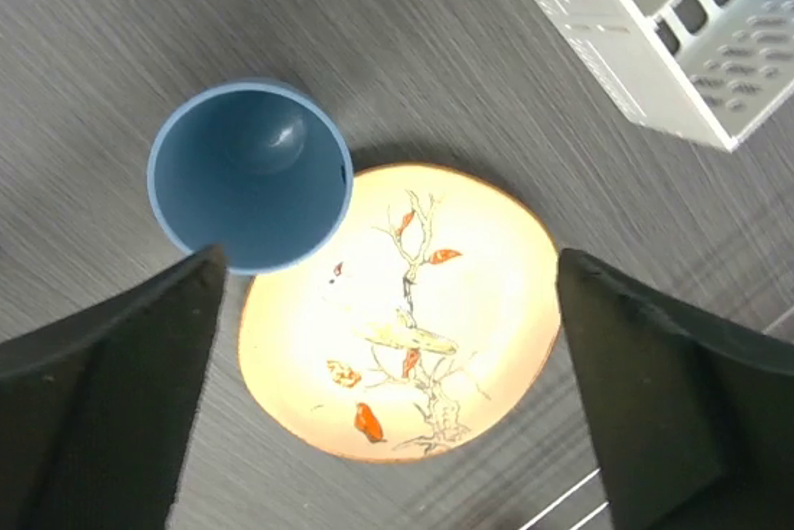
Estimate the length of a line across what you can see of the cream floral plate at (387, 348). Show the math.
True size ~ 19.9 cm
Edges: (294, 433), (522, 205)
Size in the image = sqrt((522 - 294)**2 + (433 - 205)**2) = 322 px
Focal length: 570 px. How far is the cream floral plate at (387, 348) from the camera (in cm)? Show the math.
Depth = focal length * true size / size in the image = 570 * 19.9 / 322 = 35.2 cm
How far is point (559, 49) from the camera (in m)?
0.340
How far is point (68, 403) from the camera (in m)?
0.077
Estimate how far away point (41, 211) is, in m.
0.306
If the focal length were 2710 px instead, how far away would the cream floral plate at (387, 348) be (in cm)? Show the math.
Depth = focal length * true size / size in the image = 2710 * 19.9 / 322 = 167.5 cm
